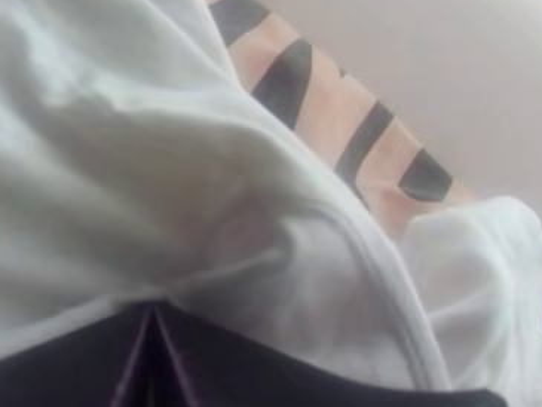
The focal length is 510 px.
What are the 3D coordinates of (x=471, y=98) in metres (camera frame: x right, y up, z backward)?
(0.093, 0.045, -0.216)

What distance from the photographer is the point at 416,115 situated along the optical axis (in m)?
0.200

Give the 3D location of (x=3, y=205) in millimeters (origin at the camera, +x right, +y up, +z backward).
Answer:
(-62, -1, -108)

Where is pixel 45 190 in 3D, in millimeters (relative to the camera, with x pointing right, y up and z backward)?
(-52, 3, -110)

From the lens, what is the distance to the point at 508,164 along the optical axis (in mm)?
207

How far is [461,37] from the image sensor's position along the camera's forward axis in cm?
23.3

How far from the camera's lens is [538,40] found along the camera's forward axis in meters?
0.258

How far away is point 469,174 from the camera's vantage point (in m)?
0.197

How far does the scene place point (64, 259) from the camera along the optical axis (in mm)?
110

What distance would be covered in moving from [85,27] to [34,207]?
0.051 m

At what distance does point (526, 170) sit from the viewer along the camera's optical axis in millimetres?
209

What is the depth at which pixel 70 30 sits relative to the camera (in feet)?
0.405

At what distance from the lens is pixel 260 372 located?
6.4cm
